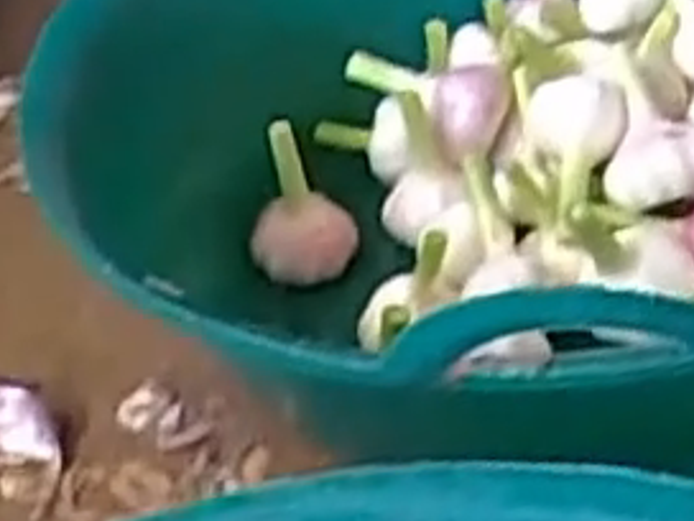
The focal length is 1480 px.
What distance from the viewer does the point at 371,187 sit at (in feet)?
2.984

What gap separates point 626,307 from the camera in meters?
0.509

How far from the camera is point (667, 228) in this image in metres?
0.786

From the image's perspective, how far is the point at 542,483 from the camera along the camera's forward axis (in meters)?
0.514

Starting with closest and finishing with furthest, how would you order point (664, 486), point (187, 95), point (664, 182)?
point (664, 486)
point (664, 182)
point (187, 95)

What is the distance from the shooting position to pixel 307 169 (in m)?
0.910

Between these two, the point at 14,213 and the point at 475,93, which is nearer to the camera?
the point at 475,93

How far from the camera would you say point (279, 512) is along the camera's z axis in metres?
0.531

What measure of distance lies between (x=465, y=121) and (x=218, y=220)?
0.179 meters

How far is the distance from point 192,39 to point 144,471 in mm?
255

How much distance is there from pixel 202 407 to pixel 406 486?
0.317 metres

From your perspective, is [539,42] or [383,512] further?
[539,42]

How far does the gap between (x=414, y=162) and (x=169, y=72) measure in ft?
0.502

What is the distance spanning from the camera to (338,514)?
52.9cm

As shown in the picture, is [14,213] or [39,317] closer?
[39,317]

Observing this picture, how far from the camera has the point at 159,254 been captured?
0.947 meters

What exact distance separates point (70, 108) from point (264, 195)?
0.490 ft

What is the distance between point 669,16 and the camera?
891mm

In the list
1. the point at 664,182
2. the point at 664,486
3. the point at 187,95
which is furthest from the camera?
the point at 187,95

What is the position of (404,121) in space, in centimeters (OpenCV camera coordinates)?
(3.4, -8.2, 87.8)

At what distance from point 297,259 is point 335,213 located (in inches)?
1.37

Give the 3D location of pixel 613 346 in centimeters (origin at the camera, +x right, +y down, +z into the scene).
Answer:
(9.5, 3.1, 52.9)

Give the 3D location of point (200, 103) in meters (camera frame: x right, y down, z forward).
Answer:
(-0.087, -0.094, 0.905)
